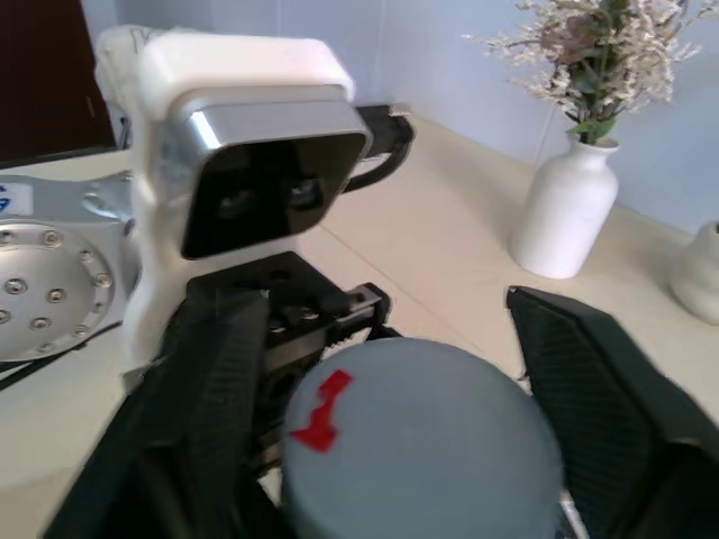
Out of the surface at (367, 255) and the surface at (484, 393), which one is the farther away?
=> the surface at (367, 255)
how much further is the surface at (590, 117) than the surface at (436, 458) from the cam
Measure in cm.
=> 31.9 cm
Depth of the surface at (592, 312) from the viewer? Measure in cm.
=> 7.8 cm
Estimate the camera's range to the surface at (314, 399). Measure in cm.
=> 8.2 cm
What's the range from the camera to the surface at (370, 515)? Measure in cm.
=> 6.6 cm
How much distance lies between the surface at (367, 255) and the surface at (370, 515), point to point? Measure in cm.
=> 40.0 cm
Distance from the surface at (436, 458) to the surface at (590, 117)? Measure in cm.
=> 40.9 cm
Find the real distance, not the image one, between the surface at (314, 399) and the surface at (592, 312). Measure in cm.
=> 5.2 cm
